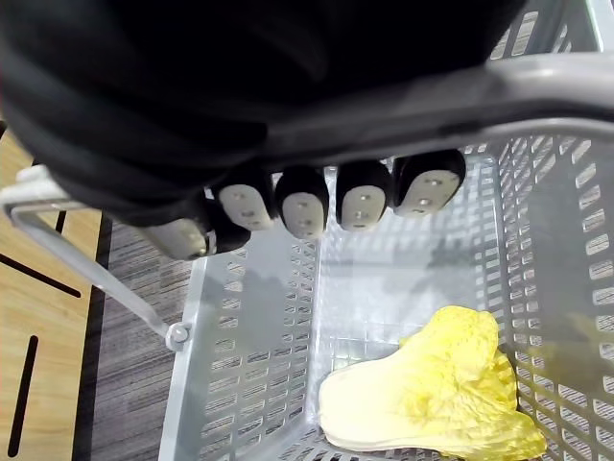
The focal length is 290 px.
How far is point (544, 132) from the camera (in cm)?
6.0
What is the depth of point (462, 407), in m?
0.242
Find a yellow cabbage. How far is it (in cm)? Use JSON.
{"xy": [422, 402], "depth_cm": 25.3}
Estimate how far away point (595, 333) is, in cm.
14.3
